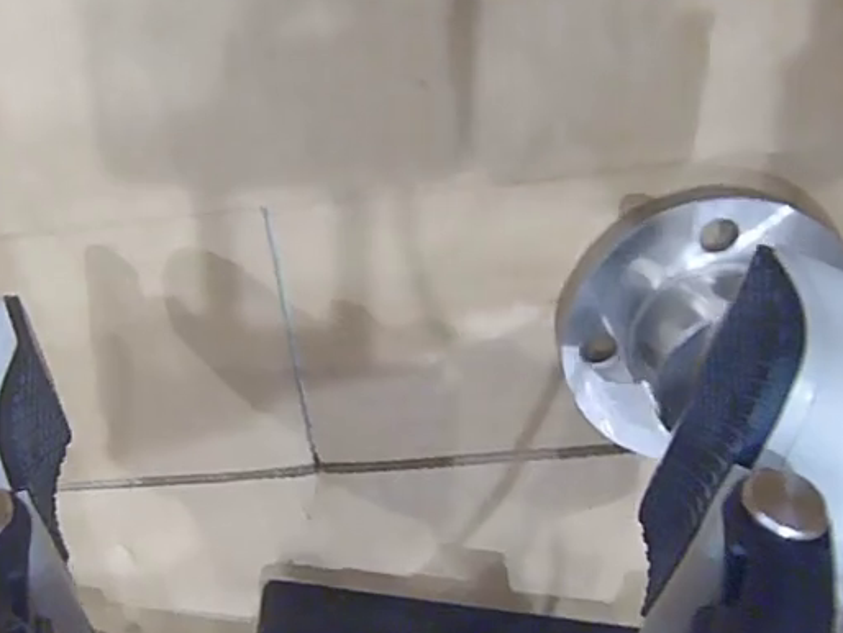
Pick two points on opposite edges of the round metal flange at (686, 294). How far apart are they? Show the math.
Real size ≈ 5.6 cm
Opposite edges: (573, 396), (789, 203)
Size in pixels = √((789 - 573)² + (396 - 203)²) = 290 px
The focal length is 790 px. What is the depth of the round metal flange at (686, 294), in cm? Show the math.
Distance from the camera = focal length · real size / size in pixels = 790 · 5.6 / 290 = 15.3 cm
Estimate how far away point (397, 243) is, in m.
0.154
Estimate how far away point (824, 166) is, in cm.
14.2
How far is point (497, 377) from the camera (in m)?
0.166
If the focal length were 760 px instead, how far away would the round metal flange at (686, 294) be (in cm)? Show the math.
Distance from the camera = focal length · real size / size in pixels = 760 · 5.6 / 290 = 14.7 cm
